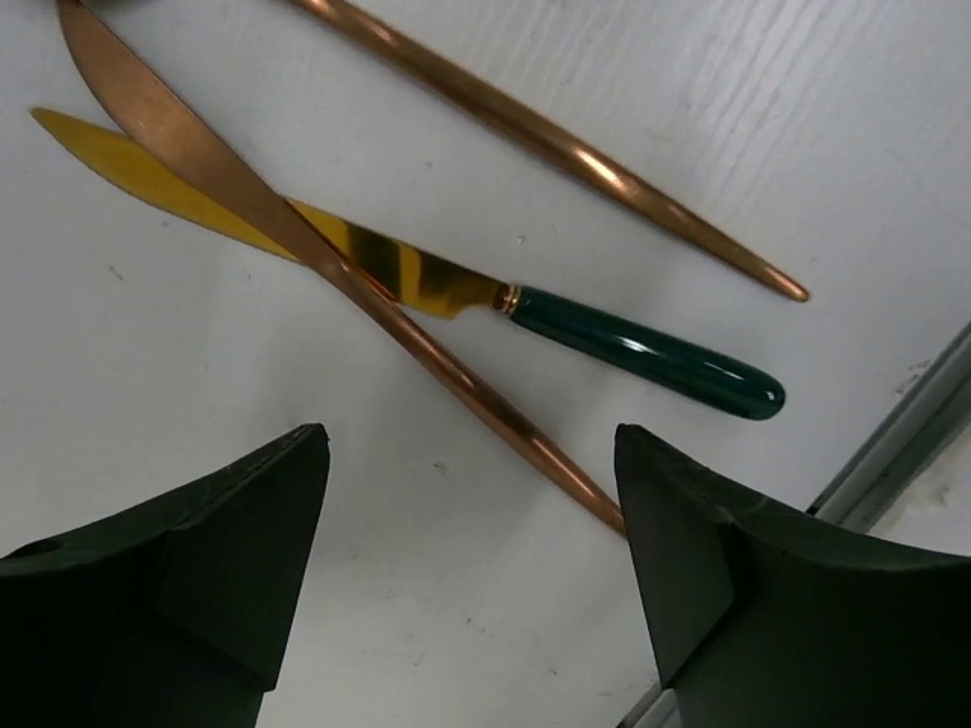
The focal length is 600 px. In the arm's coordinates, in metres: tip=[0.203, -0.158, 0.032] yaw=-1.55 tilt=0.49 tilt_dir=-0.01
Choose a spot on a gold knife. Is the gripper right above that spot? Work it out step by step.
Gold knife: pixel (419, 279)
Where the gripper would land: (467, 405)
Offset right in the picture ≈ -0.011 m
Offset up in the picture ≈ 0.036 m
Picture right, in the arm's axes = (cos(yaw), sin(yaw)) = (cos(-1.55), sin(-1.55)) = (0.021, -1.000)
Picture up, in the arm's axes = (-sin(yaw), cos(yaw)) = (1.000, 0.021)
Move = offset right * picture right + offset up * picture up = -0.011 * (0.021, -1.000) + 0.036 * (1.000, 0.021) = (0.036, 0.012) m
Goal = tip + move = (0.203, -0.158) + (0.036, 0.012) = (0.239, -0.146) m
Length of the move = sqrt(0.036^2 + 0.012^2) = 0.038 m
Lined up (within 0.02 m)? 0.038 >= 0.02, so no
